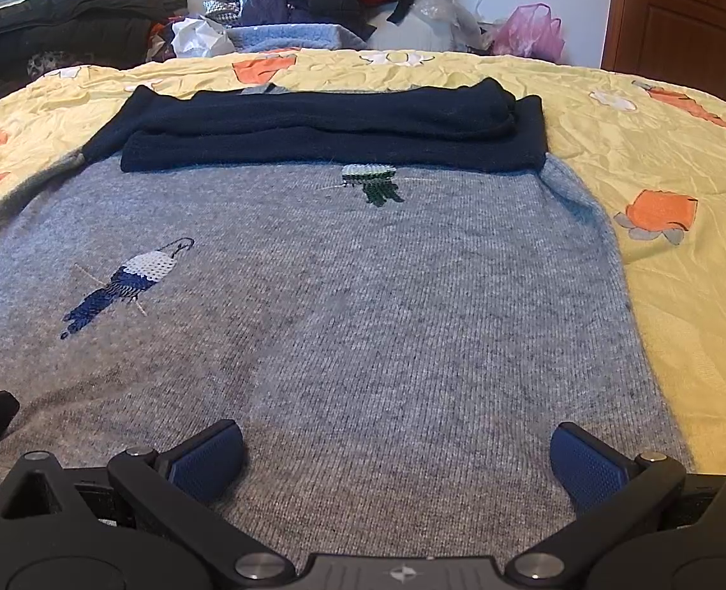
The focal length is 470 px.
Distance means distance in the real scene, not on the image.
Query: Distance, pixel [193, 2] to pixel [188, 156]? Tell me briefly.
Result: Estimated: 265.5 cm.
Query: Distance, pixel [100, 43] to pixel [214, 152]? Tell me briefly.
Result: Estimated: 70.9 cm.
Query: Distance, pixel [446, 48] to pixel [499, 213]? Tell me briefly.
Result: Estimated: 169.1 cm.
